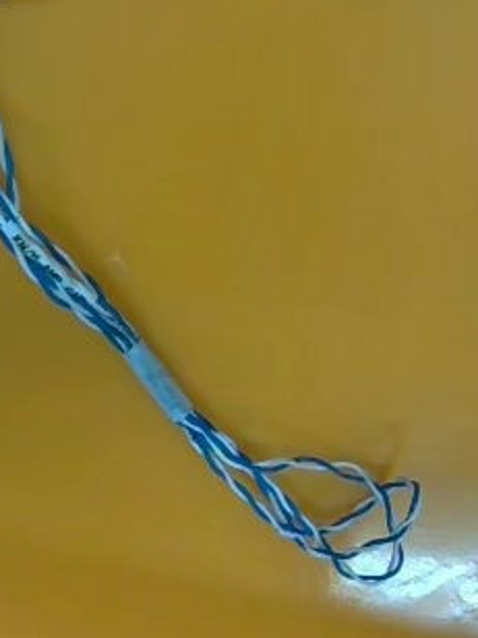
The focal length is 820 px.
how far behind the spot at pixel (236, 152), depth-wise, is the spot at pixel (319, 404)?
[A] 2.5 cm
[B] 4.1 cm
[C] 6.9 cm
[A]
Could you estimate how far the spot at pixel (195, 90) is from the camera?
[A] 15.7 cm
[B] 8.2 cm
[A]
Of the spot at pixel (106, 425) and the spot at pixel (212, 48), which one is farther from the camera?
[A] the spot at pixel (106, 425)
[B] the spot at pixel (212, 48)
[A]
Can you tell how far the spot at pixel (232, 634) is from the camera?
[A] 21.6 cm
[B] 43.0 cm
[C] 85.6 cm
[A]
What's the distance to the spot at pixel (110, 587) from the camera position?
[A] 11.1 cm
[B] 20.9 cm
[B]
